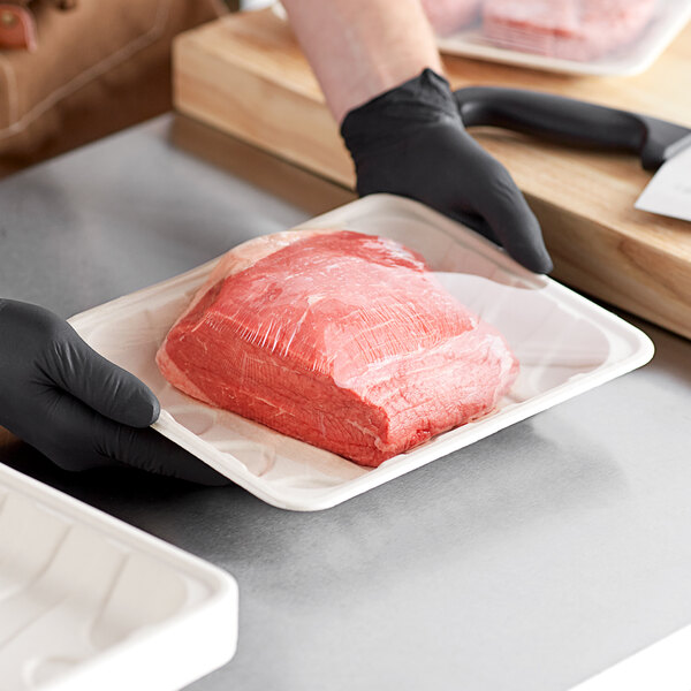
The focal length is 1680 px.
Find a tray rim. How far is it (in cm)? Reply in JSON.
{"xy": [471, 430], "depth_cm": 78.4}
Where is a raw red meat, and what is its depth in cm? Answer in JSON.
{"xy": [336, 343], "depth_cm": 81.6}
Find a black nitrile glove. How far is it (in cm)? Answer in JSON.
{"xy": [440, 166], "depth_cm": 98.7}
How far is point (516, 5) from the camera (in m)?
1.190
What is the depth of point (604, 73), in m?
1.153
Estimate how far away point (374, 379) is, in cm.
81.2
